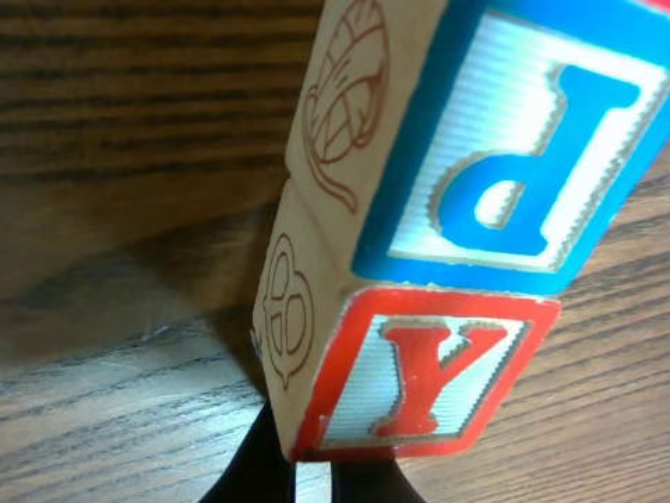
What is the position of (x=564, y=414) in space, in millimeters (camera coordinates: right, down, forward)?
(68, 48, 136)

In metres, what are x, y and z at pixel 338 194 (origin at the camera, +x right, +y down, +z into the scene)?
(0.000, -0.006, 0.050)

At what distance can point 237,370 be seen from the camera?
0.09m

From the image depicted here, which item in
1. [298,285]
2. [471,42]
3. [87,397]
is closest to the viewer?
[471,42]

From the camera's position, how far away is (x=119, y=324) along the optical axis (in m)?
0.08

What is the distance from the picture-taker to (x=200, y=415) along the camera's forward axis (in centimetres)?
9.4

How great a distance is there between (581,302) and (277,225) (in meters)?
0.08

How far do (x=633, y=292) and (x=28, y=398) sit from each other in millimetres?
133

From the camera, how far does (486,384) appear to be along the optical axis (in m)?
0.06

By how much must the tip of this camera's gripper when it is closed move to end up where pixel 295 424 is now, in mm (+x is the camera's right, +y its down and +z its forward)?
(1, -11, -34)

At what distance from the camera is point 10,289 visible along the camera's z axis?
0.220 feet

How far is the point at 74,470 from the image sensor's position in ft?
0.30

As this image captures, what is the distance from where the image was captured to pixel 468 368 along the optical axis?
0.06 metres

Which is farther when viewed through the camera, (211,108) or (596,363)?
(596,363)

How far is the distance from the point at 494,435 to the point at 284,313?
0.313 ft

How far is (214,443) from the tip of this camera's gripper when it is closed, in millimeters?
24

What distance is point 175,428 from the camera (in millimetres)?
94

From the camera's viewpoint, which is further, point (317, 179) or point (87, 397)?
point (87, 397)

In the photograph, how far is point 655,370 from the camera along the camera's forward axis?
0.449 feet

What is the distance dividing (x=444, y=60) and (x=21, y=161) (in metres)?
0.06

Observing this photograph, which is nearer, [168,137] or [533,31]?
[533,31]

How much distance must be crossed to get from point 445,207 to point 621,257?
0.08 m

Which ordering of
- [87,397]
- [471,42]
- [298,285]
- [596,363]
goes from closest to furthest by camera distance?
[471,42], [298,285], [87,397], [596,363]

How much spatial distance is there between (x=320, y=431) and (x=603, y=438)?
13.4 cm

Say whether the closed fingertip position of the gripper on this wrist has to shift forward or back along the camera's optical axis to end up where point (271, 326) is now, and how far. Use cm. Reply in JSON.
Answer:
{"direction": "back", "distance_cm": 2.5}

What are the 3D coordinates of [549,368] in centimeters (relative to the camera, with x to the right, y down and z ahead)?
(5.6, 3.0, 12.0)

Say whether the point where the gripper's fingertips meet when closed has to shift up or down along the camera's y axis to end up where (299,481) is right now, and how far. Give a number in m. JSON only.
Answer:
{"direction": "down", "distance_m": 0.023}
